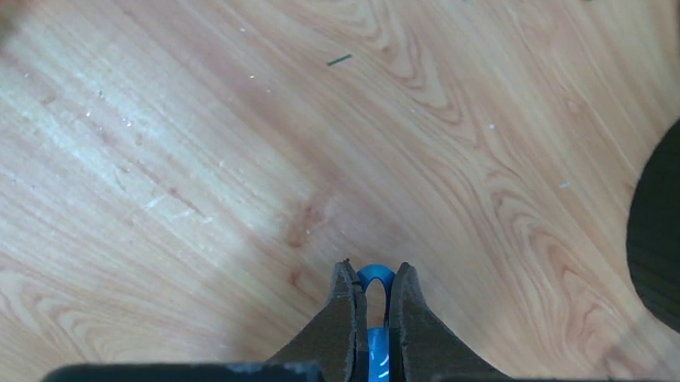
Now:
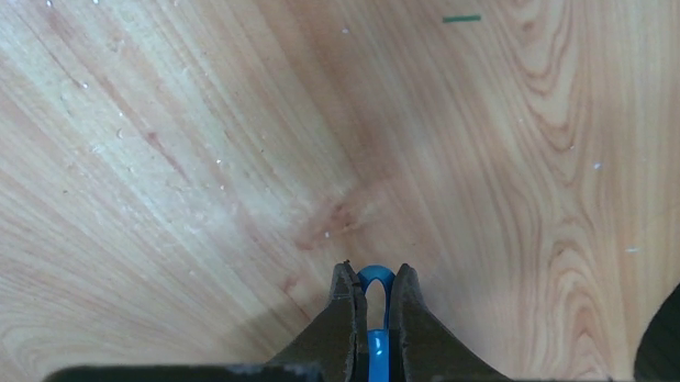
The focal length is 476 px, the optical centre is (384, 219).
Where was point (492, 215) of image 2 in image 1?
[427, 185]
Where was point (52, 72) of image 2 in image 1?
[109, 167]
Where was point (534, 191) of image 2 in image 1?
[451, 158]
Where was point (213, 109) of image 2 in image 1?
[205, 163]
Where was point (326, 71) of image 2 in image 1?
[266, 119]
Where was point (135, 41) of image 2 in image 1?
[150, 135]
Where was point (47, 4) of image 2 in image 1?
[100, 129]
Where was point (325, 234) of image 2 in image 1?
[307, 231]
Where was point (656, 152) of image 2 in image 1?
[535, 102]
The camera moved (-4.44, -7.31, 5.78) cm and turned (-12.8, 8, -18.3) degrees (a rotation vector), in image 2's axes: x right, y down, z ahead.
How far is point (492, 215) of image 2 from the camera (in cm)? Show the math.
Same point in image 1: (427, 185)
Lens distortion: small
Without the rotation = (427, 185) rotated by (12.8, -8, 18.3) degrees = (388, 82)
Parallax in y = 82 − 215 = -133 px
Pixels from centre = 82 − 219 = -137 px
Depth = (focal length × move down − pixels from centre × move ahead) / parallax = (476 × (-7.31) − (-137) × 5.78) / (-133) = (-3479.56 − (-791.86)) / (-133) = -2687.7 / (-133) = 20.2 cm
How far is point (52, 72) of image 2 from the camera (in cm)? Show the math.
Same point in image 1: (109, 167)
Lens distortion: small
Without the rotation = (109, 167) rotated by (12.8, -8, 18.3) degrees = (42, -68)
Parallax in y = -68 − 72 = -140 px
Pixels from centre = -68 − 219 = -287 px
Depth = (focal length × move down − pixels from centre × move ahead) / parallax = (476 × (-7.31) − (-287) × 5.78) / (-140) = (-3479.56 − (-1658.86)) / (-140) = -1820.7 / (-140) = 13.0 cm
